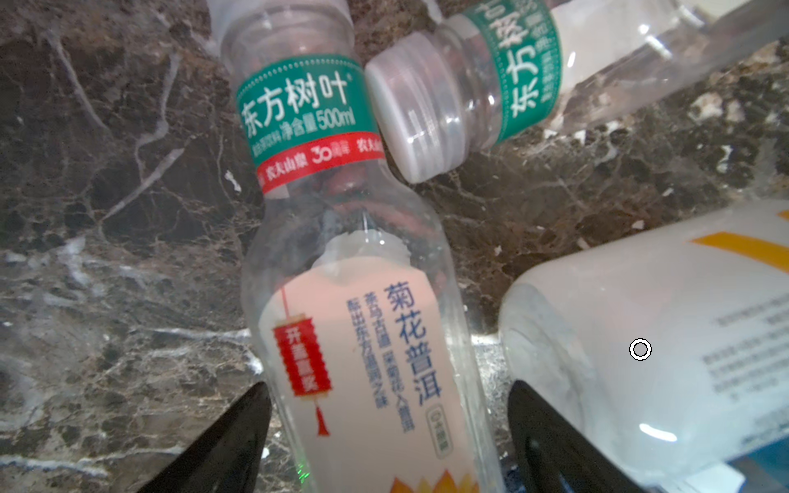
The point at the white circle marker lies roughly 75 mm from the fingertips.
